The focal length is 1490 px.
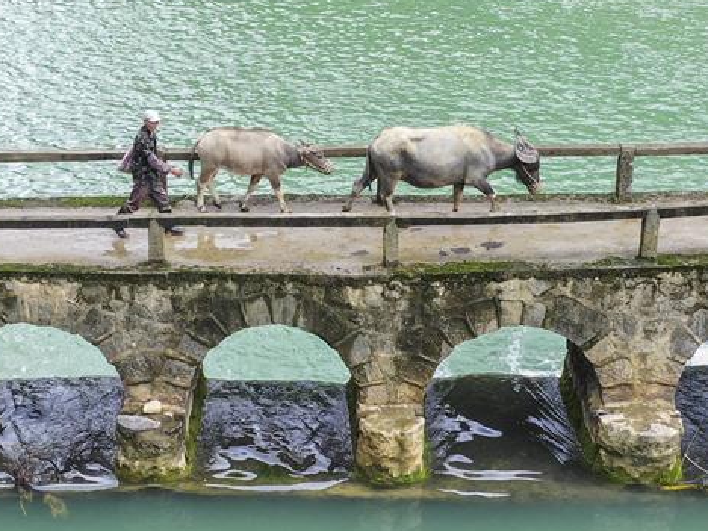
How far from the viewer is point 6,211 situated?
78.4ft

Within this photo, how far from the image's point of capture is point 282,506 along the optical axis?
22.1 metres

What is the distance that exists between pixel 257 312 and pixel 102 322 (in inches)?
87.7

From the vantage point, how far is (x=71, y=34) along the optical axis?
4753cm

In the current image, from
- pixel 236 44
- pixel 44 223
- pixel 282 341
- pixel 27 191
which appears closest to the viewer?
pixel 44 223

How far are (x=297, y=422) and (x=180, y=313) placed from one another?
3.64 meters

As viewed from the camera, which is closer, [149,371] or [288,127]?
[149,371]

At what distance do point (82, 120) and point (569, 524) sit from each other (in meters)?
22.4

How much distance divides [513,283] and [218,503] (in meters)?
5.48

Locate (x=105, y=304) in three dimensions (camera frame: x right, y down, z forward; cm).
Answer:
(-353, 56, 2120)

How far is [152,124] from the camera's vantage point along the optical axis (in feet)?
71.9

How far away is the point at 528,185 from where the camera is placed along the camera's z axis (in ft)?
76.8

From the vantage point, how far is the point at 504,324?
21.4 m

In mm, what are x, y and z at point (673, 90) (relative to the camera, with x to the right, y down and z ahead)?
(8978, -4924, 41648)

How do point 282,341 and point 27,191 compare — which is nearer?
point 282,341

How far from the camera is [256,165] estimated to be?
2278cm

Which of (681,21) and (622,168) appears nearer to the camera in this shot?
(622,168)

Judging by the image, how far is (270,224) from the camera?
68.2 ft

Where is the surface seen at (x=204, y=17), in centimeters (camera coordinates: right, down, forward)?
(-490, -816, 4925)

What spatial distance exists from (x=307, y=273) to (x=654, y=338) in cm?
514

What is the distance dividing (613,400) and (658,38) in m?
26.5

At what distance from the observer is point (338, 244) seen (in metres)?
22.5

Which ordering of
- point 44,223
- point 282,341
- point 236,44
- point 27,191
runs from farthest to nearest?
point 236,44
point 27,191
point 282,341
point 44,223
